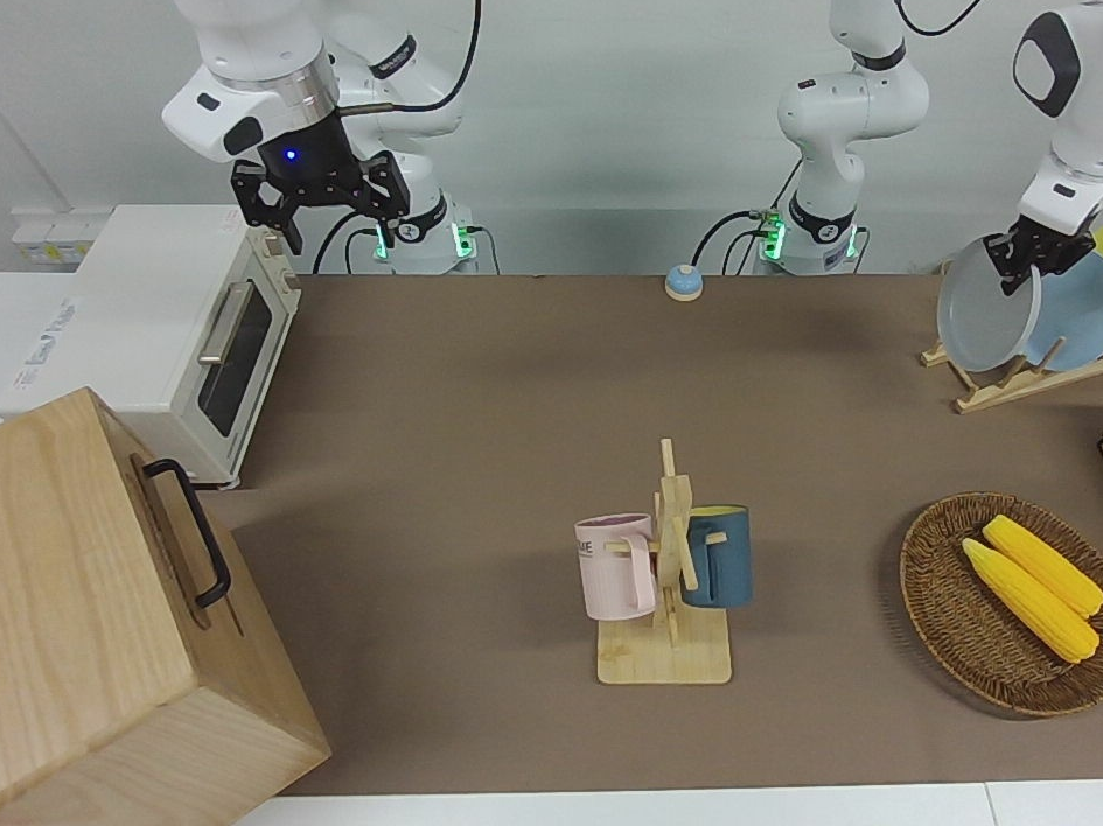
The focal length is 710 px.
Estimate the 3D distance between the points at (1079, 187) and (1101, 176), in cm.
2.1
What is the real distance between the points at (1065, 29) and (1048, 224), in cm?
19.0
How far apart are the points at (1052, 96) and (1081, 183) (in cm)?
9.6
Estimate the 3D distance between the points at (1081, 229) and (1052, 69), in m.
0.19
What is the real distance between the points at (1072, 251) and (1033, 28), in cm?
27.7
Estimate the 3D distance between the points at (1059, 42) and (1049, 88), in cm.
4.2
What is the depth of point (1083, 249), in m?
0.88
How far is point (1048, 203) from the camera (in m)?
0.76
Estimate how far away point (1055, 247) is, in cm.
86.2
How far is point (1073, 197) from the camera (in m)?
0.75
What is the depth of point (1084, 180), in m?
0.75
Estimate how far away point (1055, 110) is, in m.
0.74
